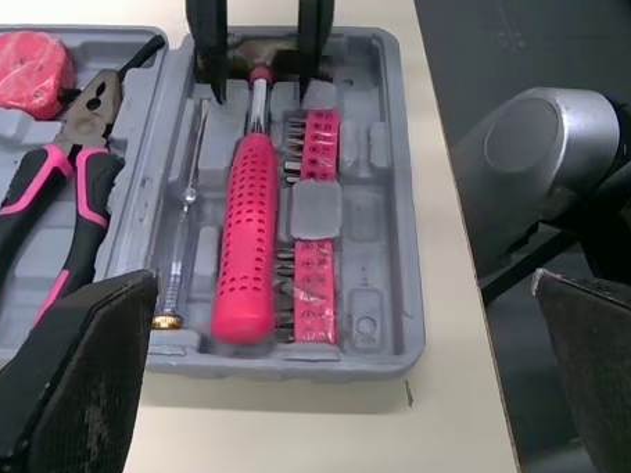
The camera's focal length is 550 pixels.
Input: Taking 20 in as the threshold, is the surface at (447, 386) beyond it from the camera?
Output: No
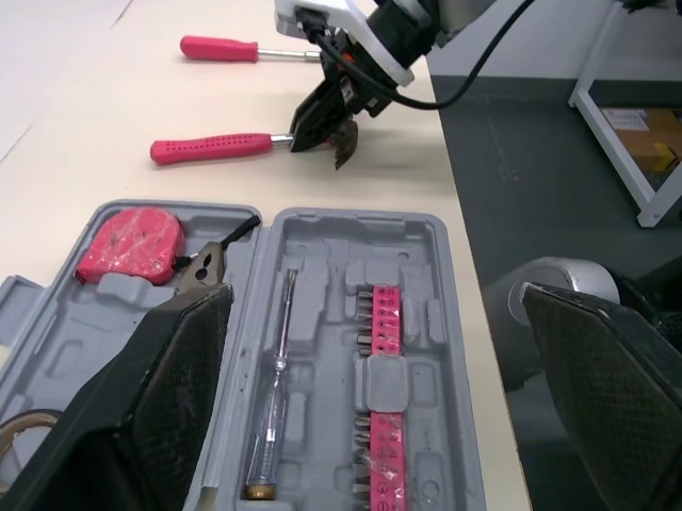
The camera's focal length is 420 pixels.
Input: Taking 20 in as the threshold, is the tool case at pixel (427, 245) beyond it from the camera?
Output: No
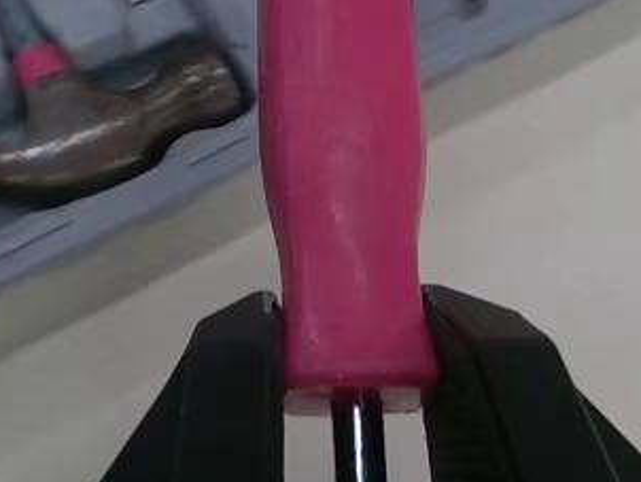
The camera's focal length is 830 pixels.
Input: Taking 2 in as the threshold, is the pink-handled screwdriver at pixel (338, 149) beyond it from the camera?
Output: Yes
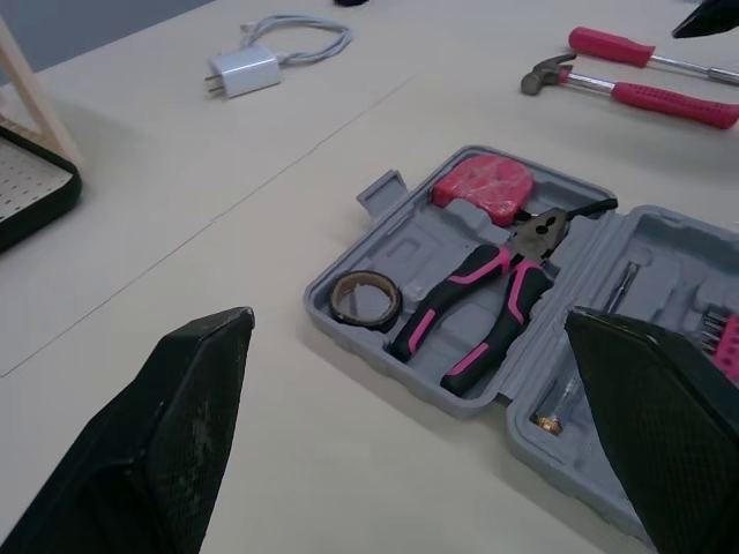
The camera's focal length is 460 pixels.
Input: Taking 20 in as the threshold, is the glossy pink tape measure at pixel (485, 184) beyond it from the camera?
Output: No
